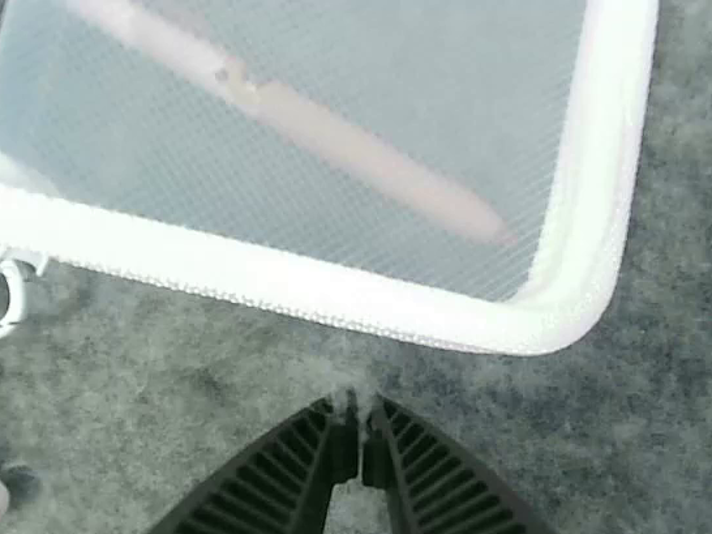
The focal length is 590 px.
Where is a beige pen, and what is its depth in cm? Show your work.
Location: (326, 129)
Edges: (278, 134), (301, 94)
Apparent size = √((301 − 278)² + (134 − 94)²) = 46 px
Actual size ≈ 1.1 cm
Distance from the camera = focal length × actual size / apparent size = 590 × 1.1 / 46 = 14.1 cm
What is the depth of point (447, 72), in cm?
14.6
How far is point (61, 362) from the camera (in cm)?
14.0
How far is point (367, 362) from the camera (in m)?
0.140
